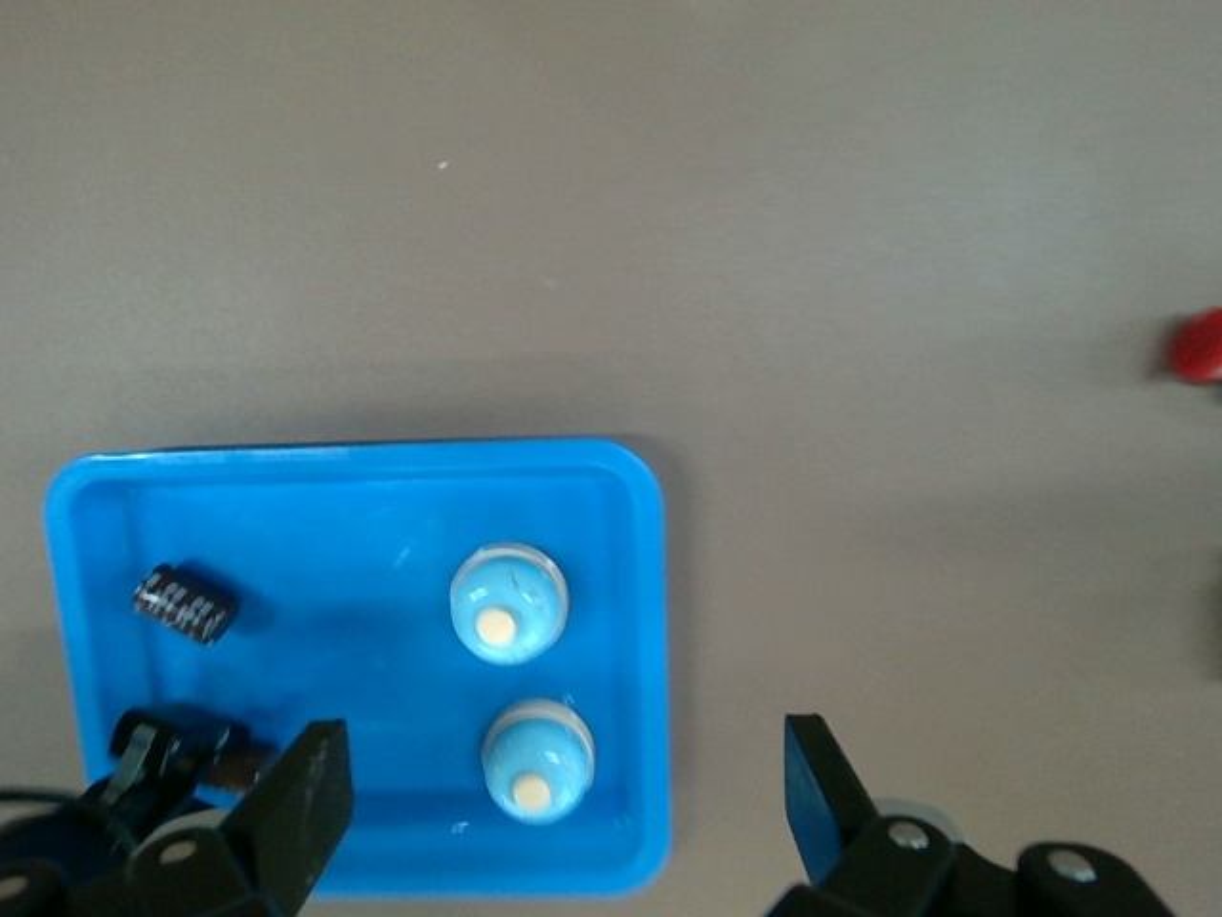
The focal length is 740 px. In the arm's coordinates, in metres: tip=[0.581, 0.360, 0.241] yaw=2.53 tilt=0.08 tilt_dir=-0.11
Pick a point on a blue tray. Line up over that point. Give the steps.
Blue tray: pixel (340, 543)
Spot straight below the gripper: (620, 506)
Gap right in the picture ~ -0.158 m
Gap up in the picture ~ -0.024 m
Picture right, in the arm's axes = (cos(yaw), sin(yaw)) = (cos(2.53), sin(2.53)) = (-0.819, 0.574)
Picture up, in the arm's axes = (-sin(yaw), cos(yaw)) = (-0.574, -0.819)
Move = gap right * picture right + gap up * picture up = -0.158 * (-0.819, 0.574) + (-0.024) * (-0.574, -0.819) = (0.143, -0.071) m
Target = tip + move = (0.581, 0.360) + (0.143, -0.071) = (0.724, 0.289) m
Distance to move = sqrt(0.143**2 + (-0.071)**2) = 0.160 m
Lined up already (within 0.02 m)? 0.160 >= 0.02, so no
